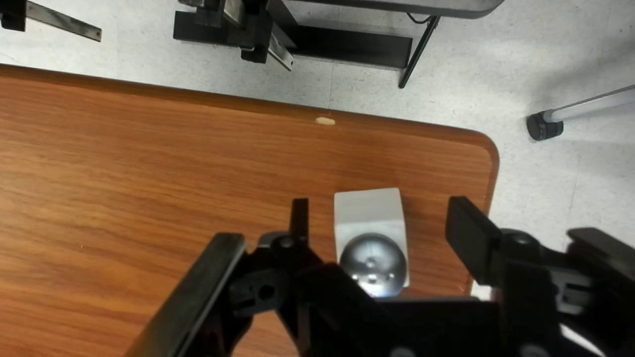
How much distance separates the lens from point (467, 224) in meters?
0.15

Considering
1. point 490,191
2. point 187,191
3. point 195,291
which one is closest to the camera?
point 195,291

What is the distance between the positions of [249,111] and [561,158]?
1.03m

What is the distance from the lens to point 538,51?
91.6cm

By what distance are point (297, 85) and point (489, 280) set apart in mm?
904

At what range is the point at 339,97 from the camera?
38.42 inches

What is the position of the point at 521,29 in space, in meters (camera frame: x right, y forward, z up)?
(0.508, 0.907, 0.376)

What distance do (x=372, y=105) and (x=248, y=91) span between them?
1.110 ft

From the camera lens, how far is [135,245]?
0.836 feet

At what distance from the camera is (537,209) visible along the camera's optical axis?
40.36 inches

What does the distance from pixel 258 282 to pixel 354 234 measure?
6.5cm

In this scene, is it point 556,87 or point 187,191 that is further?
point 556,87

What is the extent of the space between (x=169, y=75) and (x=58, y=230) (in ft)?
2.77

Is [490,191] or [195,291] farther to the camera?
[490,191]

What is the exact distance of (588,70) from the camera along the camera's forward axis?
2.999 ft

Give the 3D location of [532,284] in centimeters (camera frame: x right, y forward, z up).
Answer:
(5.6, 9.5, -2.8)

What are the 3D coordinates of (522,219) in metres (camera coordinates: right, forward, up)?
(0.581, 1.034, -0.113)

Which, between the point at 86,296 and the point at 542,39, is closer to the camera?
the point at 86,296

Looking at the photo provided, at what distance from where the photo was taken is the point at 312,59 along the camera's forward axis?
0.96 meters

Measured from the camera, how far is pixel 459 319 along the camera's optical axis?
0.297 ft

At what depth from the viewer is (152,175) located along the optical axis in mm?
246

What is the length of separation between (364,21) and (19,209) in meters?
0.85

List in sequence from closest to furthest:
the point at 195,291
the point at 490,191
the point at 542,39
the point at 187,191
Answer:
1. the point at 195,291
2. the point at 490,191
3. the point at 187,191
4. the point at 542,39
